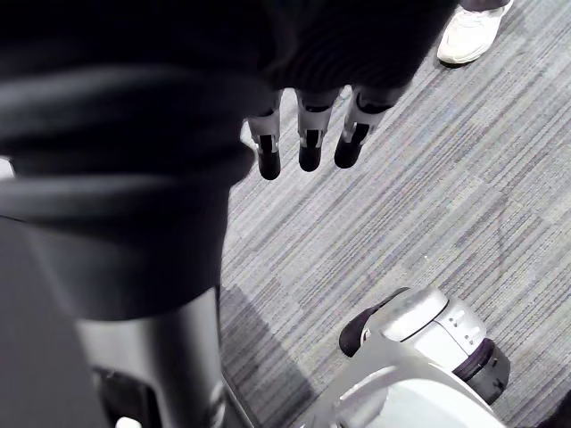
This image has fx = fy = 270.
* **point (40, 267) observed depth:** 35.6 centimetres
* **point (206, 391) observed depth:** 7.0 centimetres
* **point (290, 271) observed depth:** 63.3 centimetres
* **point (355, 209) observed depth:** 61.6 centimetres
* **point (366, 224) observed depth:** 60.1 centimetres
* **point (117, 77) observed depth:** 4.0 centimetres
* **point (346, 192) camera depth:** 63.3 centimetres
